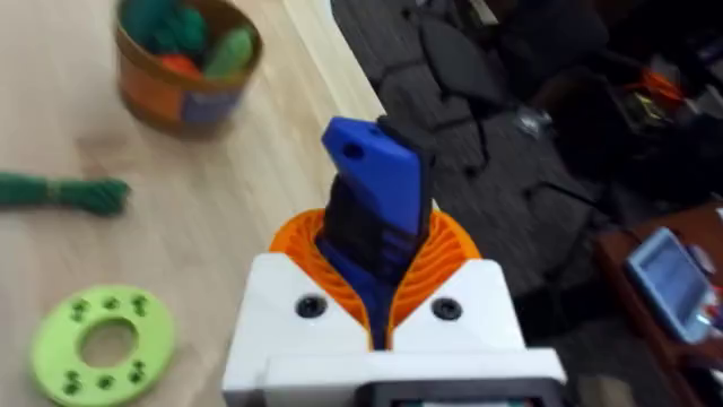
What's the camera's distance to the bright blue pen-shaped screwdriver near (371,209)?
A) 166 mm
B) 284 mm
A)

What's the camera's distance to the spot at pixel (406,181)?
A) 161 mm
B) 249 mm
A)

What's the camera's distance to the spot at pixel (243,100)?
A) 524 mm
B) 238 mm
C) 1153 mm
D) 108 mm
A)

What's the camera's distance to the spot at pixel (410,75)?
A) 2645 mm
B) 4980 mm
A)

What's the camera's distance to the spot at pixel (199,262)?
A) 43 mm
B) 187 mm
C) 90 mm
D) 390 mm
D)

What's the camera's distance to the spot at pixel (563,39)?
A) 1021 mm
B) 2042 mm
B)

